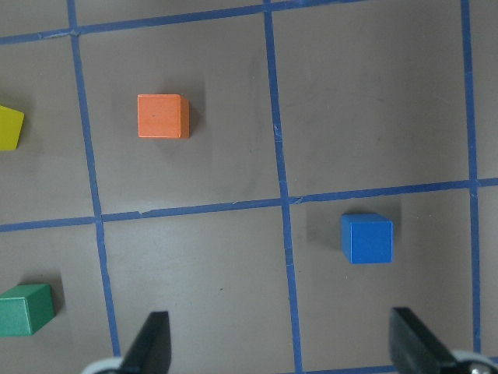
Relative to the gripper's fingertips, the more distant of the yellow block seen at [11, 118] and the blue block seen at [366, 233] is the yellow block.
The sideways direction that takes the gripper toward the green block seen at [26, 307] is left.
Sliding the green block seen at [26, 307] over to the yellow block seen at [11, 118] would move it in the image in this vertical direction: up.
